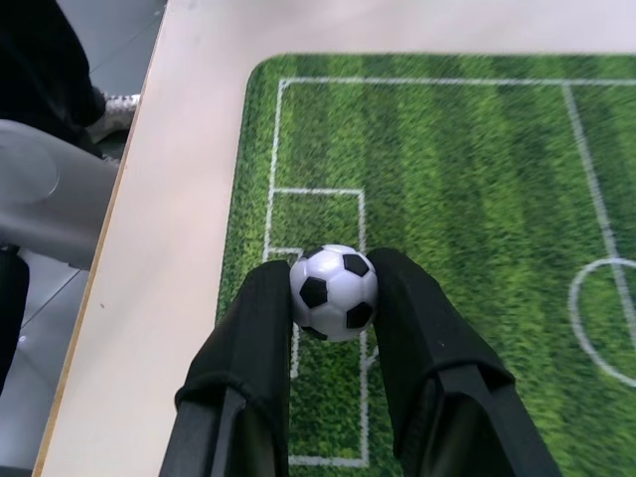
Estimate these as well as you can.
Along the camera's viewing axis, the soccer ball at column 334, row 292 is 8.4 centimetres out.
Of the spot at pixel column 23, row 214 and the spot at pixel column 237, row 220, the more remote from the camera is the spot at pixel column 23, row 214.
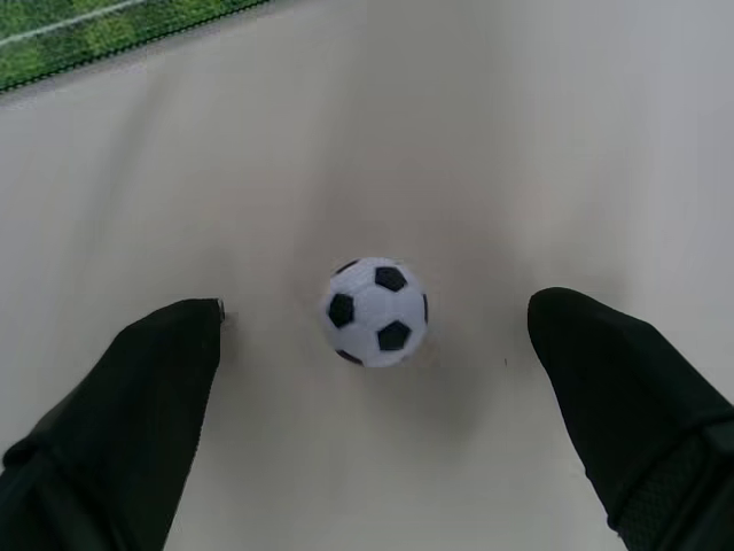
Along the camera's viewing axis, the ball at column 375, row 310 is 9.3 centimetres out.
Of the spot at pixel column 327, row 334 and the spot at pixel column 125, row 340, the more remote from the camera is the spot at pixel column 327, row 334.
